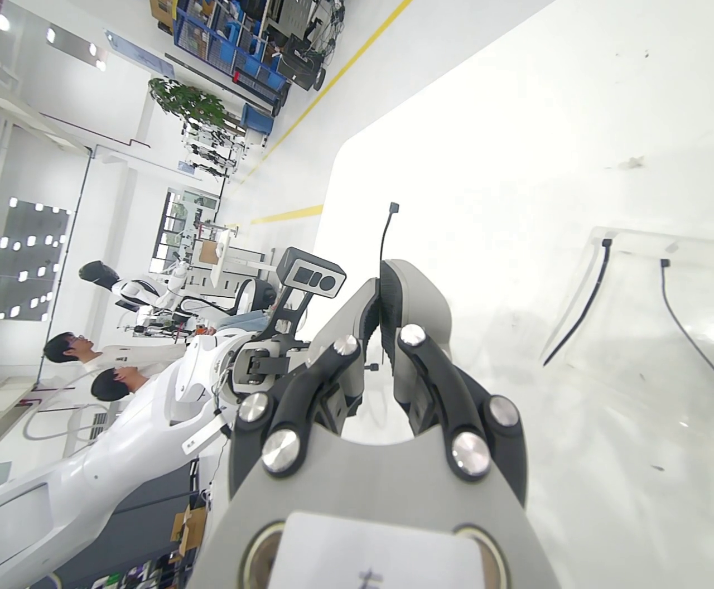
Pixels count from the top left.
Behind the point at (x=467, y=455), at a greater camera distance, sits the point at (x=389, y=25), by 1.97 meters.
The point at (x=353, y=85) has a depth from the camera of 2.34 meters.
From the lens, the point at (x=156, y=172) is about 5.36 meters away.
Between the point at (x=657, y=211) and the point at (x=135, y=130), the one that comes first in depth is the point at (x=657, y=211).
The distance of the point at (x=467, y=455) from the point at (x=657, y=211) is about 0.20 meters.
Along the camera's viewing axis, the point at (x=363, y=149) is 0.49 meters out.
